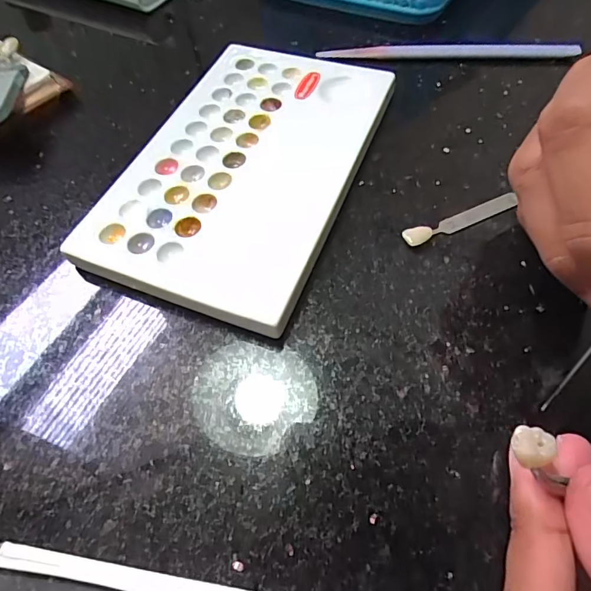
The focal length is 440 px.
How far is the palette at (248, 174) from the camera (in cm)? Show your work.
Edges: (282, 53), (169, 302)
Real size ~ 12.2 cm
Apparent size = sqrt((282 - 169)**2 + (302 - 53)**2) = 273 px
Depth = focal length * real size / apparent size = 440 * 12.2 / 273 = 19.7 cm
